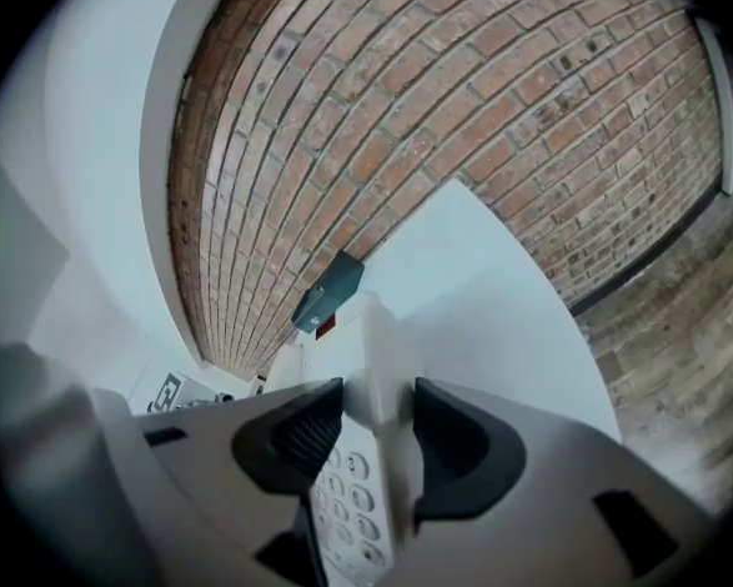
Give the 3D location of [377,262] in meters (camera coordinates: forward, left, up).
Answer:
(0.432, -0.026, 0.071)

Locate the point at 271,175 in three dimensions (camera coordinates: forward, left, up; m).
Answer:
(0.390, 0.234, 0.285)

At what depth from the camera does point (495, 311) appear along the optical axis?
14.7 cm

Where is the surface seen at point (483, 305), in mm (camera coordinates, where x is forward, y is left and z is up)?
(160, -111, -12)

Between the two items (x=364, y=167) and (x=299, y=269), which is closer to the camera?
(x=364, y=167)

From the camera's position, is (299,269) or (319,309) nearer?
(319,309)

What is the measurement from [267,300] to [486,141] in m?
0.874

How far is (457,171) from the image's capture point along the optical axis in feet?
1.052

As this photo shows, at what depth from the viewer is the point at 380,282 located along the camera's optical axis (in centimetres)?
36.5

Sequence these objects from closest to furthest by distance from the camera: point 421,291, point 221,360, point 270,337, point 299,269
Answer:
point 421,291
point 299,269
point 270,337
point 221,360

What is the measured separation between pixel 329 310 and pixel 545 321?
1.285 feet

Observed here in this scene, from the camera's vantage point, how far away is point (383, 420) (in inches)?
3.71

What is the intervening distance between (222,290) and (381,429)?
0.973m

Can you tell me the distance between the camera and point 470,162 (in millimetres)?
302

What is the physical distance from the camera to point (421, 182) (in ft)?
1.161

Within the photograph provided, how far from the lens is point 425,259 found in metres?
0.280

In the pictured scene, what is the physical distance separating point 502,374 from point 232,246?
76.4 centimetres

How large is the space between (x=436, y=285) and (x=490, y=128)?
0.339 meters

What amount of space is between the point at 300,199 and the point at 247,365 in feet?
5.764

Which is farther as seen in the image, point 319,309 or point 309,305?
point 309,305

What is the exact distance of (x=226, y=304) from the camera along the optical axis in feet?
2.815

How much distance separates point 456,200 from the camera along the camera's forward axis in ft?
0.925

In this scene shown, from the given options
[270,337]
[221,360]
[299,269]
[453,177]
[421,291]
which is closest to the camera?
[421,291]
